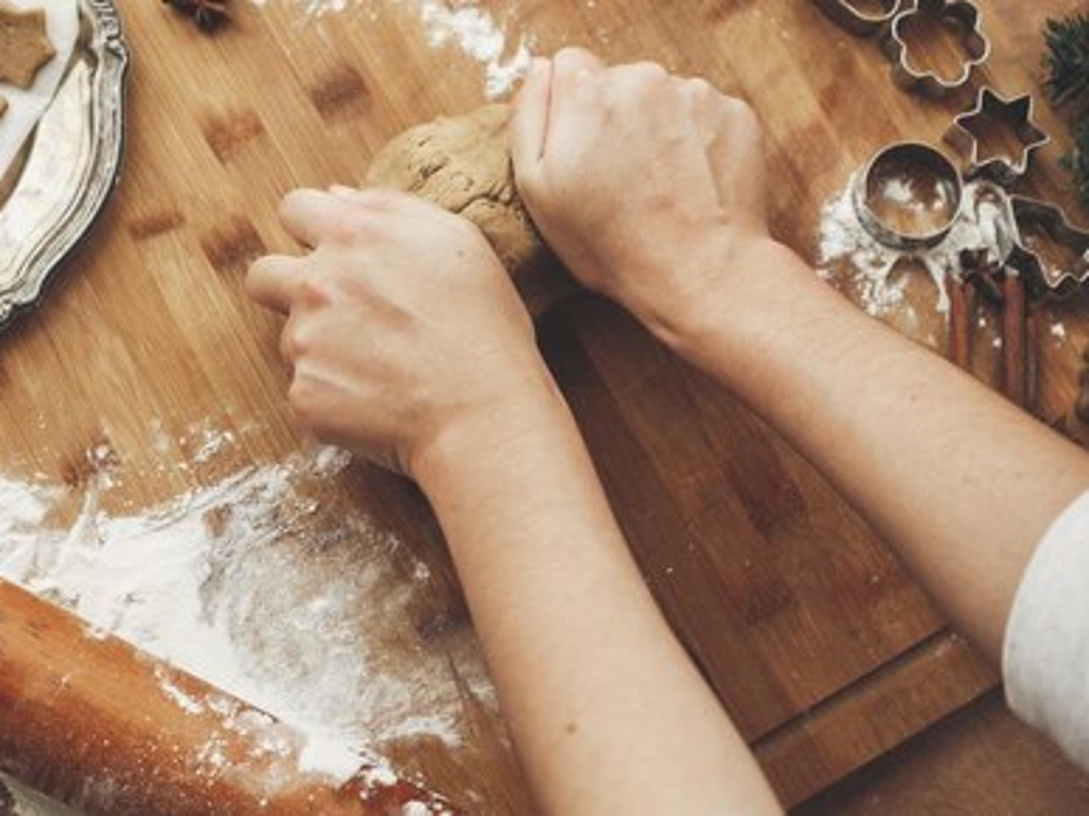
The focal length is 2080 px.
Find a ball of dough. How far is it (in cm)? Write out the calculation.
Location: (474, 192)
Opposite edges: (415, 128), (564, 294)
Apparent size = sqrt((564 - 415)**2 + (294 - 128)**2) = 223 px
Real size ~ 9.0 cm
Depth = focal length * real size / apparent size = 2080 * 9.0 / 223 = 83.9 cm
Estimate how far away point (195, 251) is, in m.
0.885
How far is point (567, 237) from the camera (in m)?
0.830
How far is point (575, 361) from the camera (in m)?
0.879
